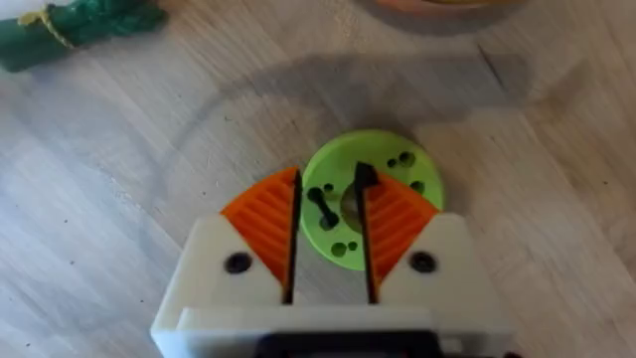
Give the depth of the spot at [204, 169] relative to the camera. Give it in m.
About 0.236 m
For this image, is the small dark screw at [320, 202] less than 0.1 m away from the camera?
No
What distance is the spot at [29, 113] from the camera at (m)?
About 0.226 m
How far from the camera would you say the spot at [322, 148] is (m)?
About 0.224 m
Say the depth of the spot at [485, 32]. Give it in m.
About 0.227 m
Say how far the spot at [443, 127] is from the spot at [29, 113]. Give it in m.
About 0.261 m
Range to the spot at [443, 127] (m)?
About 0.239 m
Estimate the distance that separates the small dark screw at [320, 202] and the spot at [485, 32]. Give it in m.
About 0.148 m
